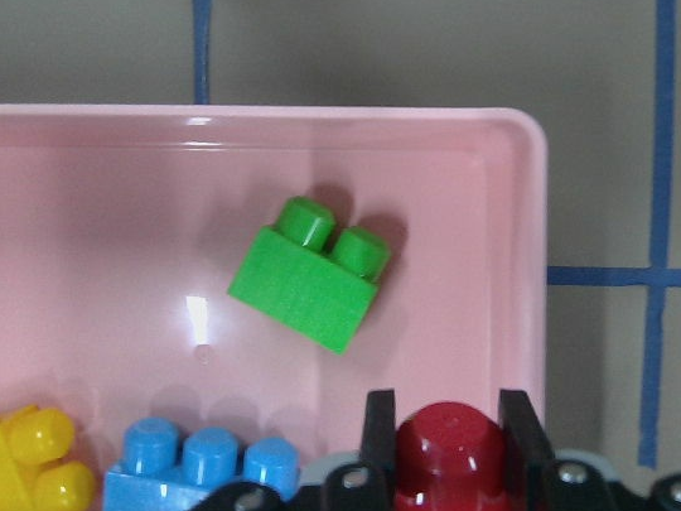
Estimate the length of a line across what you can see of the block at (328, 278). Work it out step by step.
Physical size ≈ 6.4 cm
Endpoints: (255, 238), (371, 302)
Size in the image = √((371 − 255)² + (302 − 238)²) = 132 px
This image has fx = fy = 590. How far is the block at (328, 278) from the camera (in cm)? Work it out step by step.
Depth = focal length × physical size / size in the image = 590 × 6.4 / 132 = 28.6 cm
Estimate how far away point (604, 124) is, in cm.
30.3
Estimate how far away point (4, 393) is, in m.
0.326
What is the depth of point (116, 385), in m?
0.323
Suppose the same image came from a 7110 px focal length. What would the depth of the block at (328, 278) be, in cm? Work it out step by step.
Depth = focal length × physical size / size in the image = 7110 × 6.4 / 132 = 344.7 cm
